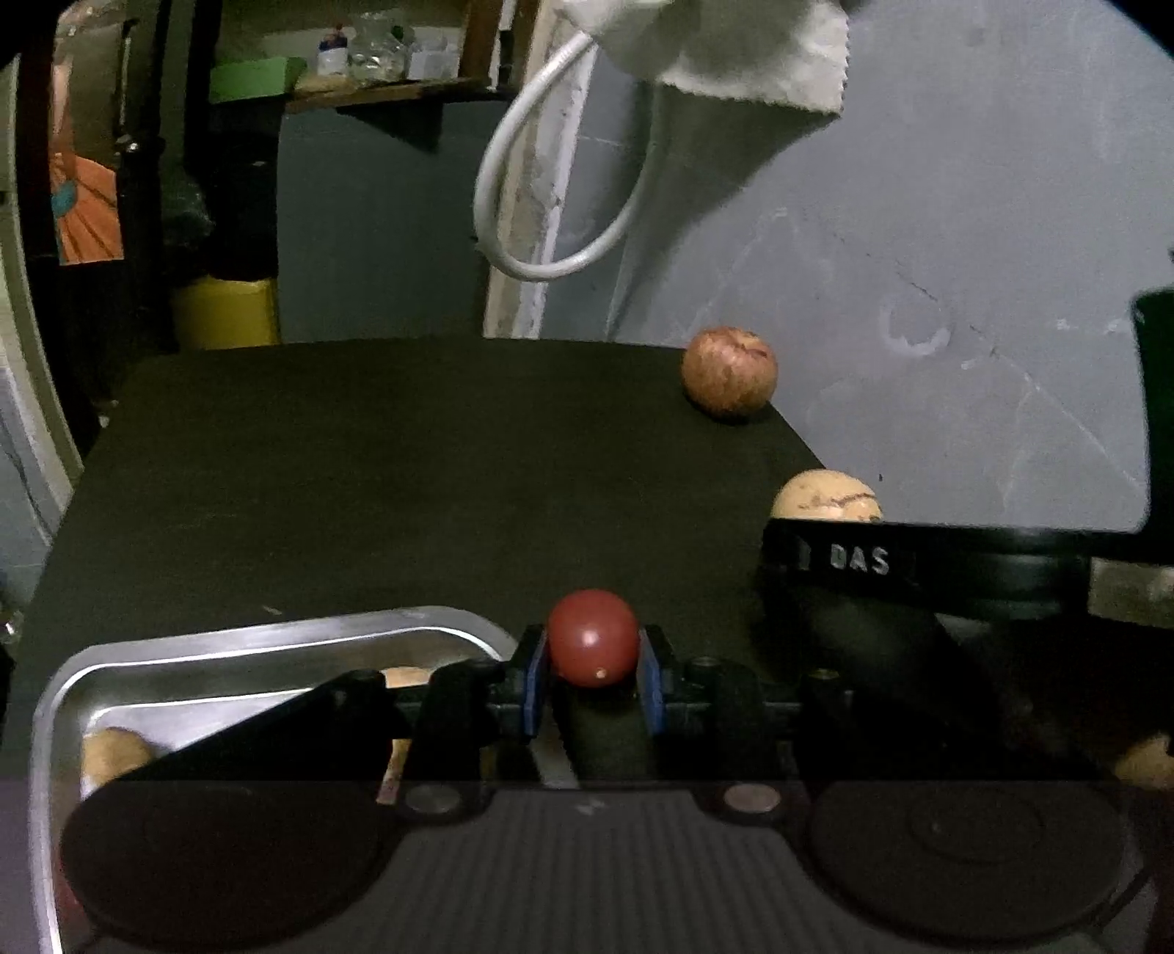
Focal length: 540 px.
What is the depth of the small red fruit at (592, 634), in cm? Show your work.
Real size ~ 2.9 cm
Edges: (592, 589), (592, 688)
Size in the image = 688 - 589 = 99 px
Depth = focal length * real size / size in the image = 540 * 2.9 / 99 = 15.8 cm
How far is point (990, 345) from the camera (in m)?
0.227
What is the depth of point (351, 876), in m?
0.042
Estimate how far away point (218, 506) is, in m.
0.220
